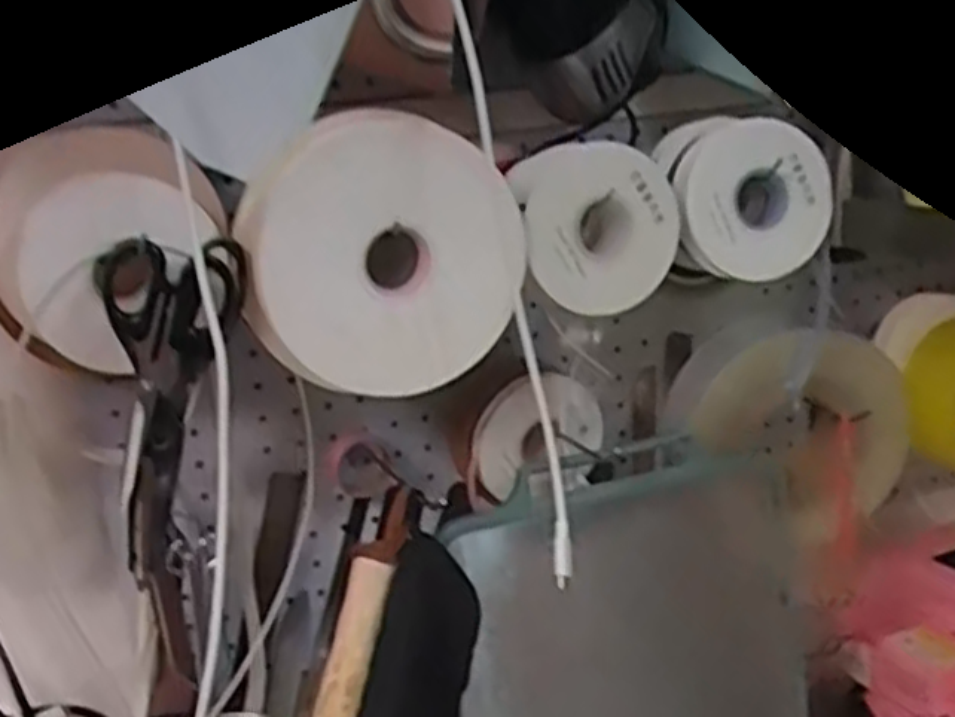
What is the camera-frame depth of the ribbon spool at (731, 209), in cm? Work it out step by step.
Edges: (651, 158), (825, 158)
Actual span across the view: about 11.5 cm
Span in pixels = 825 - 651 = 174 px
Focal length: about 1010 px
Depth = focal length * actual span / span in pixels = 1010 * 11.5 / 174 = 66.8 cm
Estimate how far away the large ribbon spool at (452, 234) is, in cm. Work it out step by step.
Edges: (232, 234), (525, 234)
Actual span across the view: about 16.4 cm
Span in pixels = 525 - 232 = 293 px
Depth = focal length * actual span / span in pixels = 1010 * 16.4 / 293 = 56.5 cm
